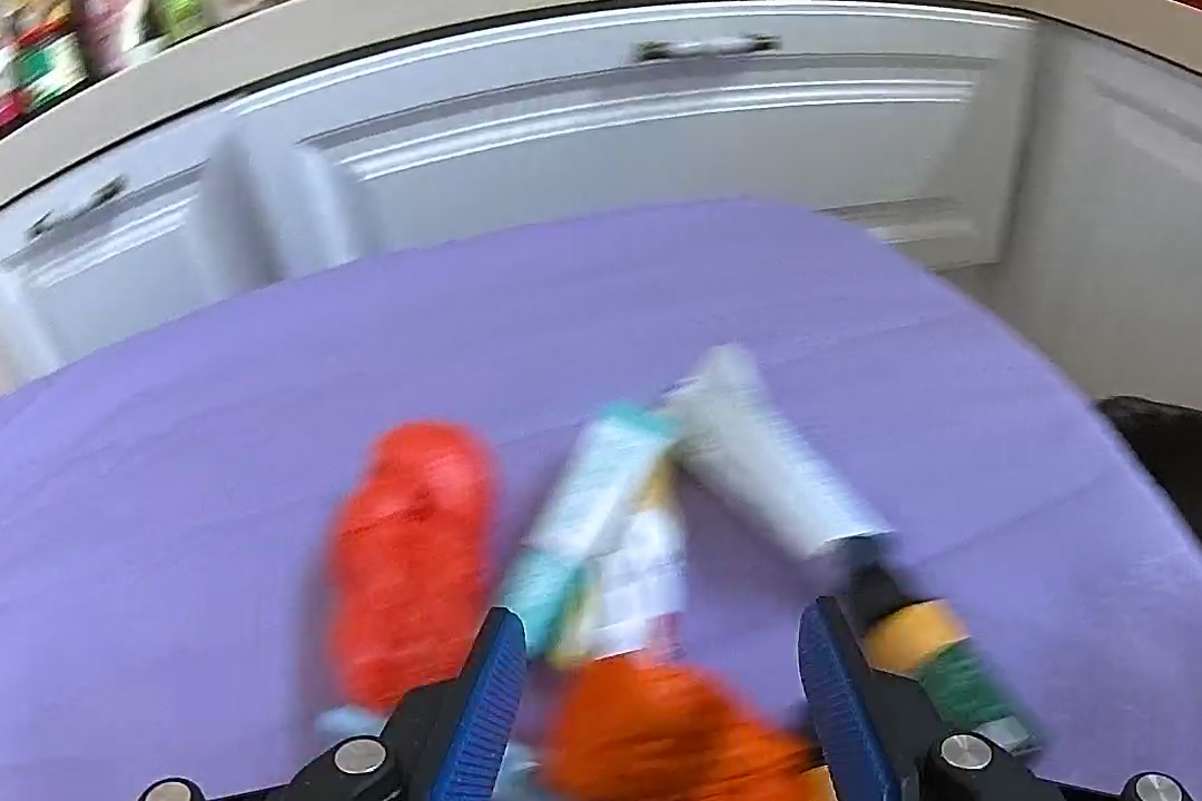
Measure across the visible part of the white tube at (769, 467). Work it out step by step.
True span ≈ 3.0 cm
Edges: (727, 502), (803, 440)
Span in the image = √((803 - 727)² + (502 - 440)²) = 98 px
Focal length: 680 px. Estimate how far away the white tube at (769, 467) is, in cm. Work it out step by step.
Distance from the camera = focal length · true span / span in the image = 680 · 3.0 / 98 = 20.8 cm
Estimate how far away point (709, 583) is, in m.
0.199
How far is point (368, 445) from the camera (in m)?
0.253
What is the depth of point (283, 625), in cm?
19.2
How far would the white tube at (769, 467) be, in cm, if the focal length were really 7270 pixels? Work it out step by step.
Distance from the camera = focal length · true span / span in the image = 7270 · 3.0 / 98 = 222.6 cm
